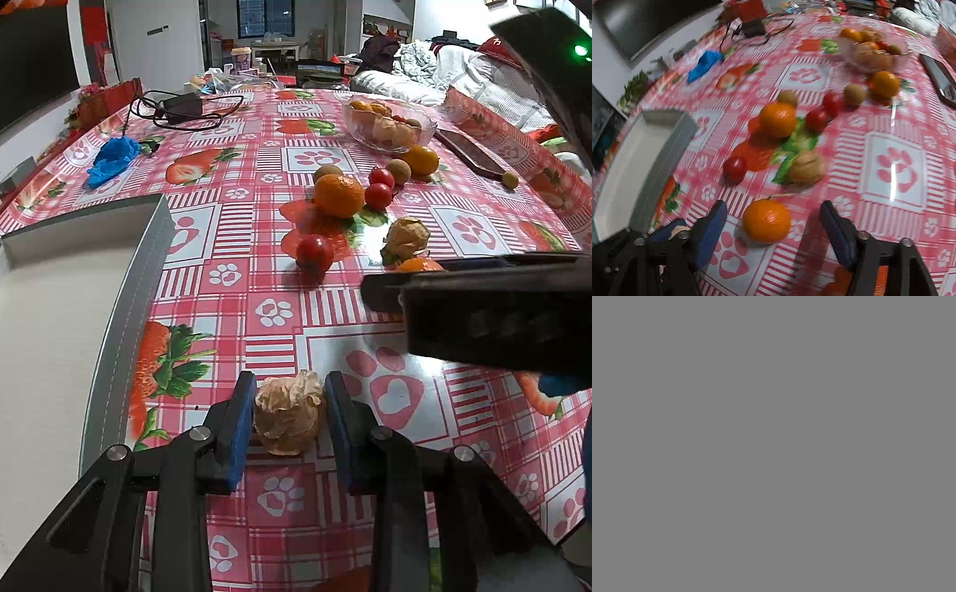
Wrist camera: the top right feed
Prompt: Let me know the depth of the orange mandarin @ (766,220).
Response: 10 cm

Prompt: What's the range from the camera to the bigger mandarin @ (777,120)?
Response: 15 cm

Prompt: Camera distance of the surface at (833,237)?
Response: 8 cm

Prompt: Compared with the surface at (796,273), is the surface at (821,188) closer to the camera?
Response: no

Prompt: What's the range from the camera to the surface at (842,120)?
Response: 16 cm

Prompt: Need to know the nearer one: the cherry tomato @ (734,167) or the surface at (690,97).
Response: the cherry tomato @ (734,167)

